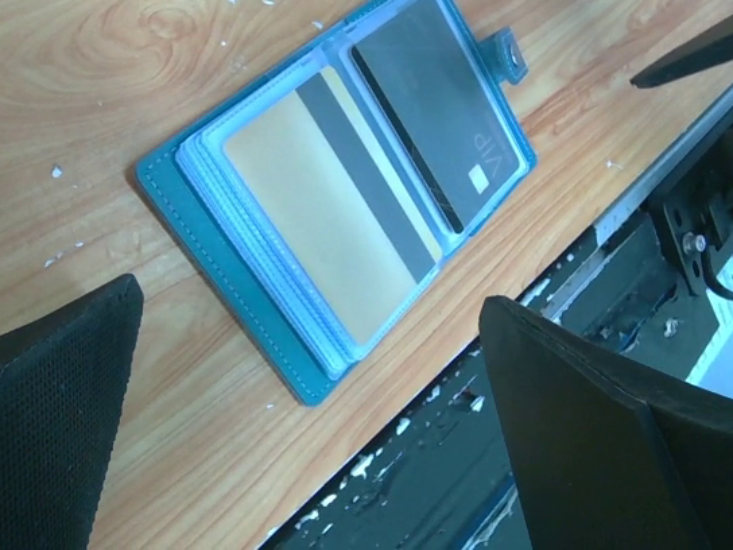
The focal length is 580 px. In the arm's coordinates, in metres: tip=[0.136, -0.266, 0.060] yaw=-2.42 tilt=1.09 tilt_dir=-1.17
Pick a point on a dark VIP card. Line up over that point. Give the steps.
Dark VIP card: pixel (411, 61)
Spot straight below the gripper: (236, 302)
Error right in the image ~ 0.066 m
Error up in the image ~ 0.095 m
Image right, in the arm's axes = (cos(yaw), sin(yaw)) = (cos(-2.42), sin(-2.42)) = (-0.751, -0.661)
Image up, in the arm's axes = (-sin(yaw), cos(yaw)) = (0.661, -0.751)
Move = error right * image right + error up * image up = 0.066 * (-0.751, -0.661) + 0.095 * (0.661, -0.751) = (0.013, -0.115) m
New position = tip + move = (0.136, -0.266) + (0.013, -0.115) = (0.149, -0.381) m
Distance to move = sqrt(0.013**2 + (-0.115)**2) = 0.116 m
Already lined up (within 0.02 m)? 0.116 >= 0.02, so no
